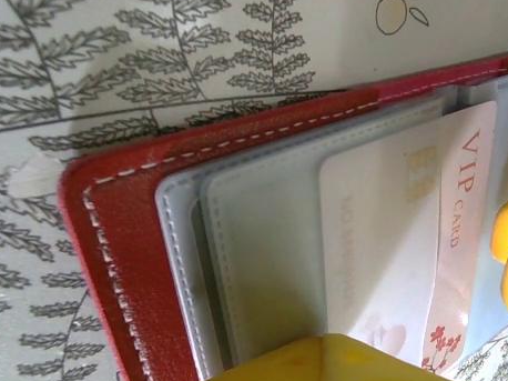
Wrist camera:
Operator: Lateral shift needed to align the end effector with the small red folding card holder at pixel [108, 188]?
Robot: 3.0 centimetres to the left to line up with the small red folding card holder at pixel [108, 188].
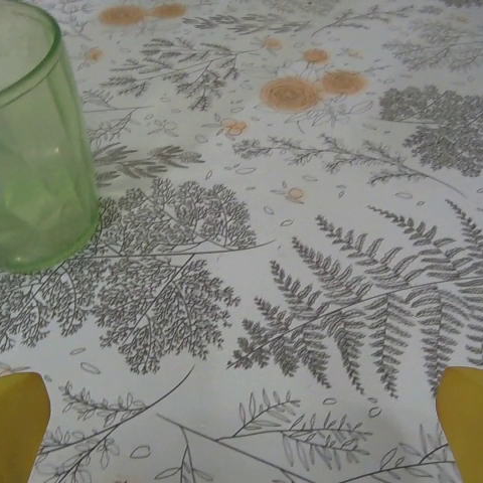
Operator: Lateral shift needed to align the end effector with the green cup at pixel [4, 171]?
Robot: 8.0 centimetres to the left to line up with the green cup at pixel [4, 171].
